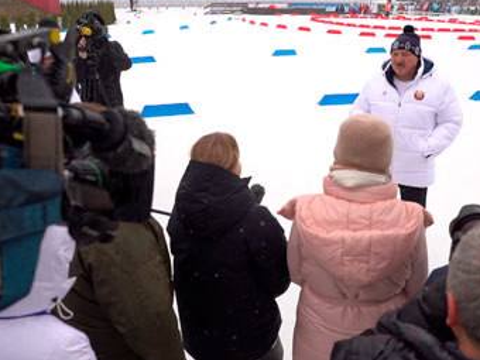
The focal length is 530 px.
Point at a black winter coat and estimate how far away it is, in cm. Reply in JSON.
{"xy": [226, 268], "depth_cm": 198.2}
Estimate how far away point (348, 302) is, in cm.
189.9
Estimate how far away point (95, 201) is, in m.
1.25
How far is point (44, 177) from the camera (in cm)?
107.5
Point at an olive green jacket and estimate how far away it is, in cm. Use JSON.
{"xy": [127, 307], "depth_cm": 174.3}
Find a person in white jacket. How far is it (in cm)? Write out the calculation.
Position in the image: (412, 113)
Edge pixels: (404, 27), (424, 205)
Size in pixels = √((424 - 404)² + (205 - 27)²) = 179 px
Real size ≈ 116.2 cm
Distance from the camera = focal length · real size / size in pixels = 530 · 116.2 / 179 = 344.1 cm
